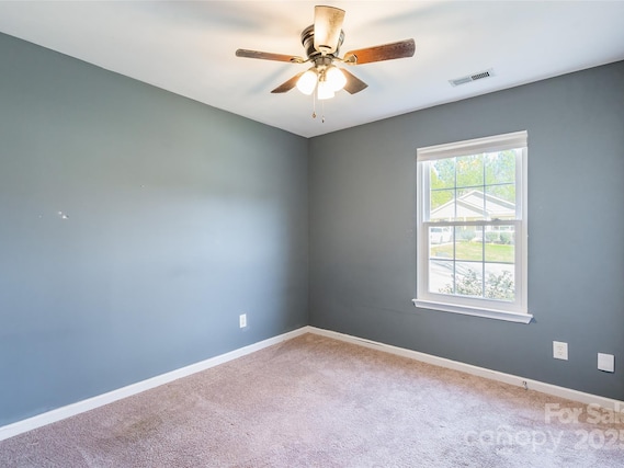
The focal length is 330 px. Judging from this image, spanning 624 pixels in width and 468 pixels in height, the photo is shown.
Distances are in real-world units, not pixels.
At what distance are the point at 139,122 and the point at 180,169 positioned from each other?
469mm

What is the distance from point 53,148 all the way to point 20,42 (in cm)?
65

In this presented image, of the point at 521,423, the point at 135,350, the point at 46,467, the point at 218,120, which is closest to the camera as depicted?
the point at 46,467

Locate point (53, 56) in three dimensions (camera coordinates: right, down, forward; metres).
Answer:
(-1.71, -1.17, 2.16)

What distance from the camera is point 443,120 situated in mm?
3083

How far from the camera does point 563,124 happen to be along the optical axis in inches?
98.6

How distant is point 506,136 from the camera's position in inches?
108

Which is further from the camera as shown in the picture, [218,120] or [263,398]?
[218,120]

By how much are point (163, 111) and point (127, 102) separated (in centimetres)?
29

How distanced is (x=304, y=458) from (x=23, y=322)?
6.22 feet

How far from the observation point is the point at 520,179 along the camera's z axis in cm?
272

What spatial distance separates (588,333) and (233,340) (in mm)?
2911

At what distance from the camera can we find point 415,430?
2.09 m

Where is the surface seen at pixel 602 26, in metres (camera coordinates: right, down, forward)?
(1.68, -1.20, 1.94)

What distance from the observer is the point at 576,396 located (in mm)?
2452

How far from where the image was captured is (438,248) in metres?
3.18

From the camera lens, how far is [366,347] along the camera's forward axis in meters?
3.58

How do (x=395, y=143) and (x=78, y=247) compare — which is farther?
(x=395, y=143)

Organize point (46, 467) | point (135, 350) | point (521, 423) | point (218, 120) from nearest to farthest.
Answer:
point (46, 467), point (521, 423), point (135, 350), point (218, 120)

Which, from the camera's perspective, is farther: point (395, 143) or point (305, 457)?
point (395, 143)

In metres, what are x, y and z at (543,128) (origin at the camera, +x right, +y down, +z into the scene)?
(1.78, -0.81, 2.58)

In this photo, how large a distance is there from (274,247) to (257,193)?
635mm

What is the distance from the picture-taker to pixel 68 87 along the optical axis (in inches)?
87.8
